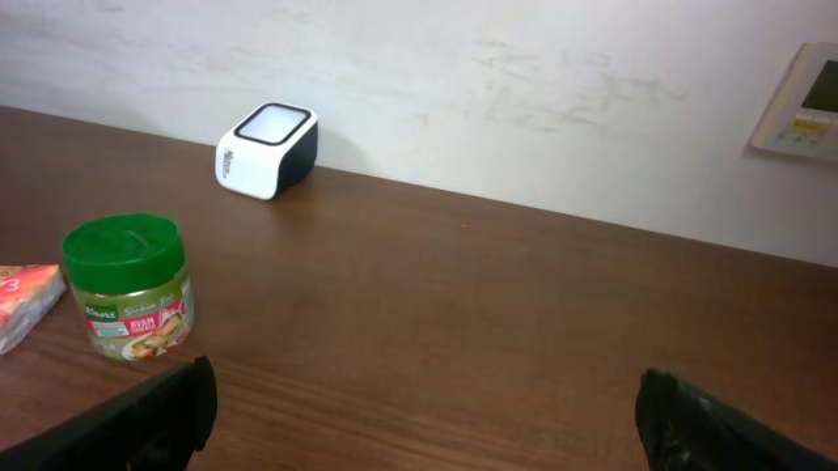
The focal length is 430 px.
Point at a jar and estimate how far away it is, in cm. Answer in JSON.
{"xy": [123, 249], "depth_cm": 26.7}
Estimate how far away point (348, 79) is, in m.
0.583
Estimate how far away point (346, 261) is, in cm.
44.0
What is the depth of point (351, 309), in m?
0.375
